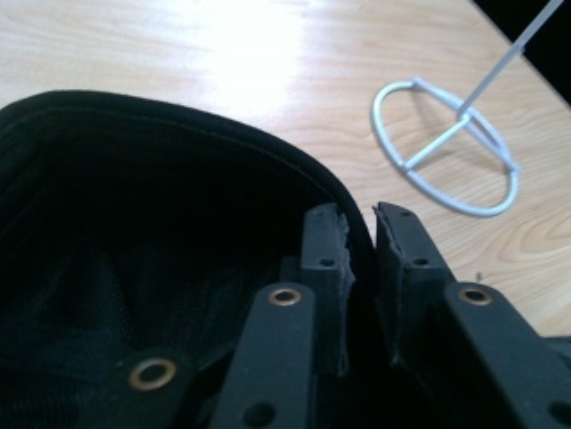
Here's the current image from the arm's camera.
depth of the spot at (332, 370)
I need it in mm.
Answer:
The spot at (332, 370) lies at roughly 83 millimetres from the camera.
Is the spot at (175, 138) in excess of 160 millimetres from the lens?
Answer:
No
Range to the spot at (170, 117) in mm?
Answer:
Seen from the camera, the spot at (170, 117) lies at a depth of 103 millimetres.
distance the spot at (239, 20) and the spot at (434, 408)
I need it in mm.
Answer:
Going straight from the spot at (239, 20) to the spot at (434, 408) covers 295 millimetres.
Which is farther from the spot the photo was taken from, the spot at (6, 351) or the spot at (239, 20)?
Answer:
Of the spot at (6, 351) and the spot at (239, 20), the one farther from the camera is the spot at (239, 20).
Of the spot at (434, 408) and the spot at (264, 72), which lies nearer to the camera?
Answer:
Depth-wise, of the spot at (434, 408) and the spot at (264, 72), the nearer is the spot at (434, 408).
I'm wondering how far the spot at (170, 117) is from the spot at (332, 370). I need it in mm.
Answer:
The distance separating the spot at (332, 370) and the spot at (170, 117) is roughly 74 millimetres.
